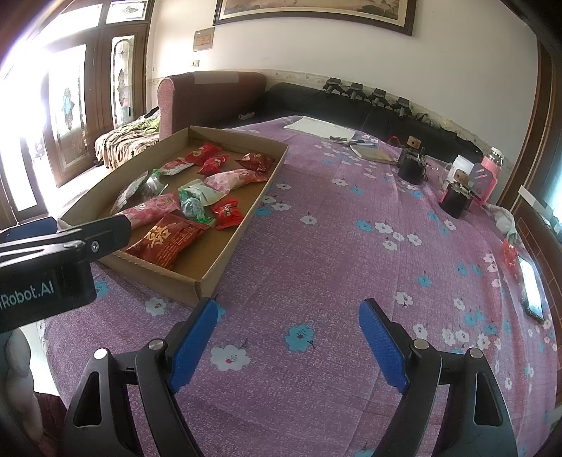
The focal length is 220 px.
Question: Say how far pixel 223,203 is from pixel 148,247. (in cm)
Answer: Going straight from pixel 223,203 to pixel 148,247 covers 10.0cm.

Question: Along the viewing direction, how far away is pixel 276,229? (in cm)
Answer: Seen from the camera, pixel 276,229 lies at a depth of 23.5cm.

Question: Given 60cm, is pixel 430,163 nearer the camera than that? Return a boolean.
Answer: true

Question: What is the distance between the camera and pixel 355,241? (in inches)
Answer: Looking through the camera, pixel 355,241 is about 9.5in away.

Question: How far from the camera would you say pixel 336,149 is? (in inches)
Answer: Pixel 336,149 appears at a camera distance of 19.4in.

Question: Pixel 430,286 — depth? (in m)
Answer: The z-distance from the camera to pixel 430,286 is 0.204m.

